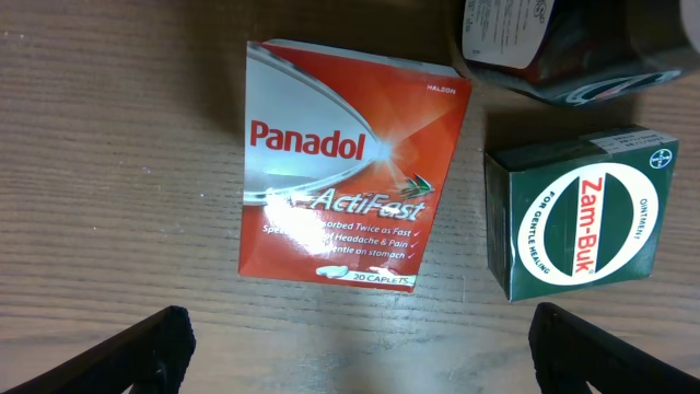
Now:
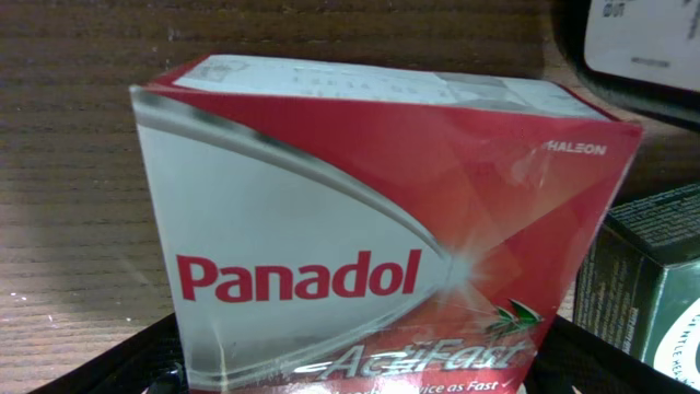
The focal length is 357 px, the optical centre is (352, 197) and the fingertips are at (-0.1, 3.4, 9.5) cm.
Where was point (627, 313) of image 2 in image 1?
[502, 214]
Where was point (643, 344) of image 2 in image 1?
[509, 232]
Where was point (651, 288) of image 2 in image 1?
[507, 189]
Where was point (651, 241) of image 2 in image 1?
[510, 163]
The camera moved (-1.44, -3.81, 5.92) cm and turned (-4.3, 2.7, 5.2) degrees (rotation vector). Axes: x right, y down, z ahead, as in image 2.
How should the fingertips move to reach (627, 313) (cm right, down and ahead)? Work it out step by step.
Match in image 1: (502, 214)
Lens distortion: small
Without the rotation = (502, 214) rotated by (4.3, -2.7, -5.2) degrees = (482, 174)
Shift in x = 482 - 627 = -145 px
Pixels from centre = 482 - 352 = 130 px
Depth = (focal length × move right - pixels from centre × move ahead) / shift = (357 × (-1.44) - 130 × 5.92) / (-145) = (-514.08 - 769.6) / (-145) = -1283.68 / (-145) = 8.9 cm
Right of the camera = (x - centre x) × depth / focal length = (627 - 352) × 8.9 / 357 = 6.9 cm
Down from the camera = (y - centre y) × depth / focal length = (313 - 197) × 8.9 / 357 = 2.9 cm
Offset = (right, down, depth) - fingertips = (6.9, 2.9, 8.9) - (-0.1, 3.4, 9.5) = (7.0, -0.5, -0.6) cm
Is that point where the fingertips would close? no
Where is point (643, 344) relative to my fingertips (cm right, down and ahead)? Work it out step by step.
Match in image 1: (509, 232)
Lens distortion: small
Without the rotation = (509, 232) rotated by (4.3, -2.7, -5.2) degrees = (490, 191)
Shift in x = 490 - 643 = -153 px
Pixels from centre = 490 - 352 = 138 px
Depth = (focal length × move right - pixels from centre × move ahead) / shift = (357 × (-1.44) - 138 × 5.92) / (-153) = (-514.08 - 816.96) / (-153) = -1331.04 / (-153) = 8.7 cm
Right of the camera = (x - centre x) × depth / focal length = (643 - 352) × 8.7 / 357 = 7.1 cm
Down from the camera = (y - centre y) × depth / focal length = (344 - 197) × 8.7 / 357 = 3.6 cm
Offset = (right, down, depth) - fingertips = (7.1, 3.6, 8.7) - (-0.1, 3.4, 9.5) = (7.2, 0.2, -0.8) cm
Is that point where the fingertips would close? no
